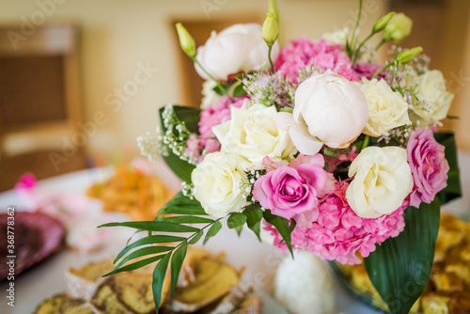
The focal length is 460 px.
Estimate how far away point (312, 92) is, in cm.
36.4
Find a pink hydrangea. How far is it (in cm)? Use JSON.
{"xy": [341, 229], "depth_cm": 39.2}
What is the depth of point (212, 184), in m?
0.398
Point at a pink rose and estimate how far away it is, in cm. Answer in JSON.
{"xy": [426, 166], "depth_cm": 39.7}
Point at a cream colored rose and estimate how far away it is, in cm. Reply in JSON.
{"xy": [255, 136], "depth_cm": 39.2}
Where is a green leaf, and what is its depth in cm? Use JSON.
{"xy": [154, 226], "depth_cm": 42.0}
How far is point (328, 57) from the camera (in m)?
0.433
